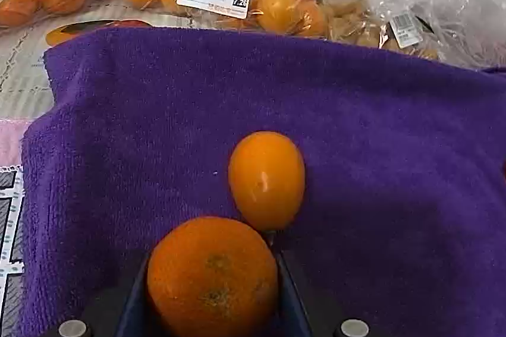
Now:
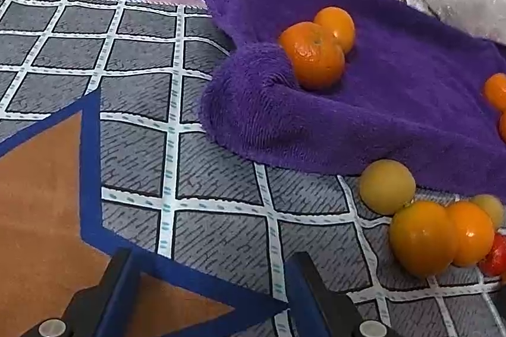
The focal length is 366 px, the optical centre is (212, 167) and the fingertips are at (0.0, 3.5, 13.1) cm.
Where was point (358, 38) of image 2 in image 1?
[317, 154]
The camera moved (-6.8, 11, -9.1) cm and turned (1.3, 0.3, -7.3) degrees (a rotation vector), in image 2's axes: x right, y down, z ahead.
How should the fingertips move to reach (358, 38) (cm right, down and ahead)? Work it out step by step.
Match in image 1: (317, 154)
Lens distortion: too large to triangulate
Estimated depth ≈ 28.1 cm
Right of the camera ≈ 12.5 cm
Down from the camera ≈ -11.0 cm
From the fingertips = (right, down, depth) - fingertips = (12.5, -11.0, 28.1) - (0.0, 3.5, 13.1) = (12.5, -14.5, 15.0) cm
Between the fingers? no
